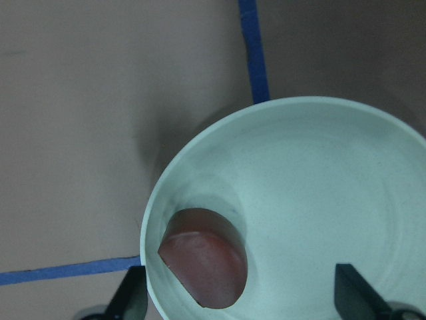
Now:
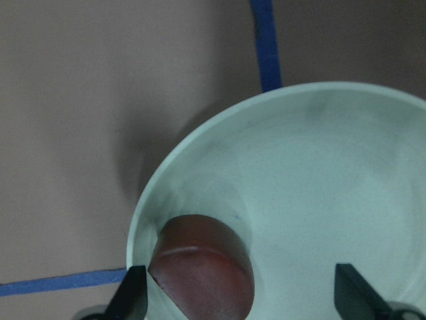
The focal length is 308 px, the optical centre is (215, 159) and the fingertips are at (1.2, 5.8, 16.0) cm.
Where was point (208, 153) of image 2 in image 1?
[209, 154]
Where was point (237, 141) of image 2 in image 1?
[233, 145]
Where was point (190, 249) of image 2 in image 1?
[192, 234]
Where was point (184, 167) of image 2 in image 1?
[188, 166]
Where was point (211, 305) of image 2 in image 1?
[210, 282]
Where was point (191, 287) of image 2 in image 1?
[193, 267]
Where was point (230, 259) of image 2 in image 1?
[226, 243]
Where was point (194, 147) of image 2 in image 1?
[196, 149]
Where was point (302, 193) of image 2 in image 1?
[289, 190]
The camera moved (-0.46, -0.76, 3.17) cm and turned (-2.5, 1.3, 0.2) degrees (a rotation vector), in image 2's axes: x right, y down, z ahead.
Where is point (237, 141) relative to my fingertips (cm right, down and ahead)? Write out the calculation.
Same point in image 1: (233, 145)
Lens distortion: small
Without the rotation = (233, 145) rotated by (2.5, -1.3, -0.2) degrees = (226, 131)
Parallax in x = 226 - 237 = -11 px
Pixels from centre = 226 - 215 = 11 px
Depth = (focal length * move right - pixels from centre * move ahead) / parallax = (308 * (-0.46) - 11 * 3.17) / (-11) = (-141.68 - 34.87) / (-11) = -176.55 / (-11) = 16.1 cm
Right of the camera = (x - centre x) * depth / focal length = (237 - 215) * 16.1 / 308 = 1.2 cm
Down from the camera = (y - centre y) * depth / focal length = (141 - 159) * 16.1 / 308 = -0.9 cm
Offset = (right, down, depth) - fingertips = (1.2, -0.9, 16.1) - (1.2, 5.8, 16.0) = (0.0, -6.7, 0.1) cm
Between the fingers? no
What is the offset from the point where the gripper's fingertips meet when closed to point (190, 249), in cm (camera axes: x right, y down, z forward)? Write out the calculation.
Same point in image 1: (192, 234)
Lens distortion: small
Without the rotation = (192, 234) rotated by (2.5, -1.3, -0.2) degrees = (185, 220)
Parallax in y = 220 - 249 = -29 px
Pixels from centre = 220 - 159 = 61 px
Depth = (focal length * move down - pixels from centre * move ahead) / parallax = (308 * (-0.76) - 61 * 3.17) / (-29) = (-234.08 - 193.37) / (-29) = -427.45 / (-29) = 14.7 cm
Right of the camera = (x - centre x) * depth / focal length = (190 - 215) * 14.7 / 308 = -1.2 cm
Down from the camera = (y - centre y) * depth / focal length = (249 - 159) * 14.7 / 308 = 4.3 cm
Offset = (right, down, depth) - fingertips = (-1.2, 4.3, 14.7) - (1.2, 5.8, 16.0) = (-2.4, -1.5, -1.3) cm
Between the fingers? maybe
